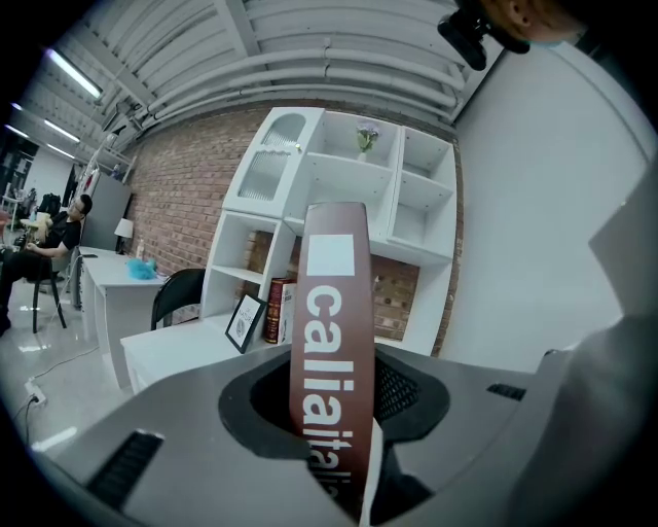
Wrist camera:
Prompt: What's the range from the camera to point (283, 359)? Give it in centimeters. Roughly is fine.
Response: Looks like 8 cm.

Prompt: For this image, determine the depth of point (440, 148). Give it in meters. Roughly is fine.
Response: I'd say 0.61 m.

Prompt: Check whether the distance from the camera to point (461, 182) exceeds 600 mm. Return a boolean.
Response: true

